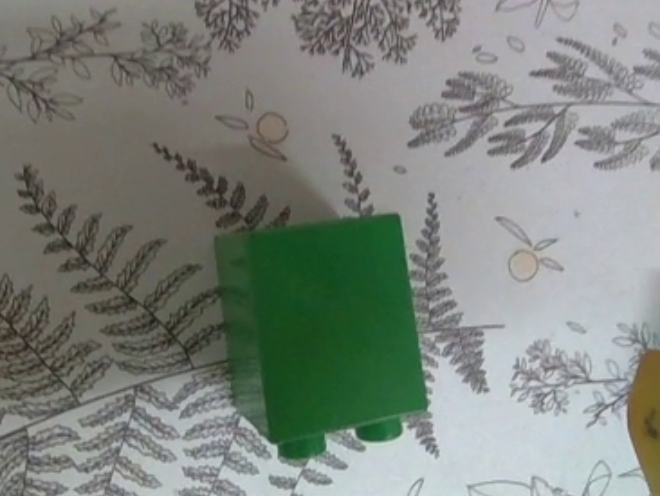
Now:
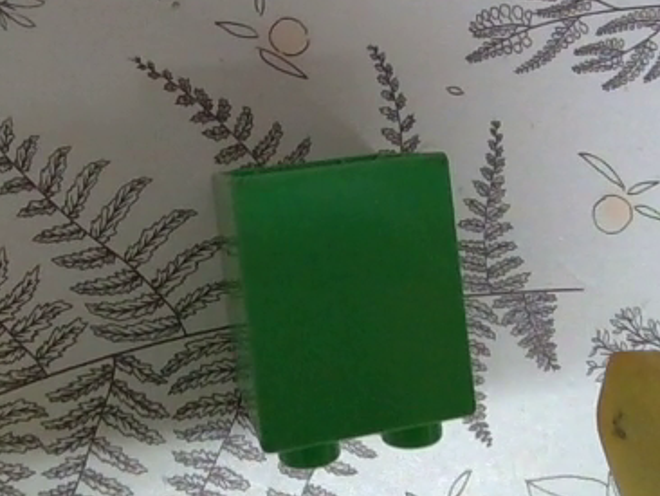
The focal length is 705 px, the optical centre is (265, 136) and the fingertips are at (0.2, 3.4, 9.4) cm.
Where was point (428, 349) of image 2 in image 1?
[391, 361]
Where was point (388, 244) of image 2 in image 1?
[359, 282]
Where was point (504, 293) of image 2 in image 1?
[443, 329]
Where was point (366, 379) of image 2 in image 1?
[346, 385]
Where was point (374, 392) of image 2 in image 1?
[352, 394]
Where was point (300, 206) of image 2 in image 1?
[294, 253]
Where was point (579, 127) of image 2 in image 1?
[495, 197]
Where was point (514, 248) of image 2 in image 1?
[450, 293]
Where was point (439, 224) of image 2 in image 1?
[396, 268]
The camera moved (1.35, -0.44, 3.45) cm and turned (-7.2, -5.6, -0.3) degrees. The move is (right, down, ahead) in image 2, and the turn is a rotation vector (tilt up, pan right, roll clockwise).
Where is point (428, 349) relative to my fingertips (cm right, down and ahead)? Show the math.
Same point in image 1: (391, 361)
Lens distortion: small
Corrected for the turn = (391, 361) rotated by (7.2, 5.6, 0.3) degrees = (458, 271)
Disparity in y = 271 − 349 = -78 px
Pixels from centre = 271 − 136 = 135 px
Depth = (focal length × move down − pixels from centre × move ahead) ÷ disparity = (705 × (-0.44) − 135 × 3.45) ÷ (-78) = (-310.2 − 465.75) ÷ (-78) = -775.95 ÷ (-78) = 9.9 cm
Right of the camera = (x − centre x) × depth ÷ focal length = (428 − 265) × 9.9 ÷ 705 = 2.3 cm
Down from the camera = (y − centre y) × depth ÷ focal length = (349 − 136) × 9.9 ÷ 705 = 3.0 cm
From the fingertips = (right, down, depth) − fingertips = (2.3, 3.0, 9.9) − (0.2, 3.4, 9.4) = (2.1, -0.4, 0.5) cm
Would closing now pinch that exact spot? maybe
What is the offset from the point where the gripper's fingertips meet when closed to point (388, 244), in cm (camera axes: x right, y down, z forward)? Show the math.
Same point in image 1: (359, 282)
Lens distortion: small
Corrected for the turn = (359, 282) rotated by (7.2, 5.6, 0.3) degrees = (427, 194)
Disparity in y = 194 − 244 = -50 px
Pixels from centre = 194 − 136 = 58 px
Depth = (focal length × move down − pixels from centre × move ahead) ÷ disparity = (705 × (-0.44) − 58 × 3.45) ÷ (-50) = (-310.2 − 200.1) ÷ (-50) = -510.3 ÷ (-50) = 10.2 cm
Right of the camera = (x − centre x) × depth ÷ focal length = (388 − 265) × 10.2 ÷ 705 = 1.8 cm
Down from the camera = (y − centre y) × depth ÷ focal length = (244 − 136) × 10.2 ÷ 705 = 1.6 cm
From the fingertips = (right, down, depth) − fingertips = (1.8, 1.6, 10.2) − (0.2, 3.4, 9.4) = (1.6, -1.8, 0.8) cm
Would closing now pinch that exact spot? no
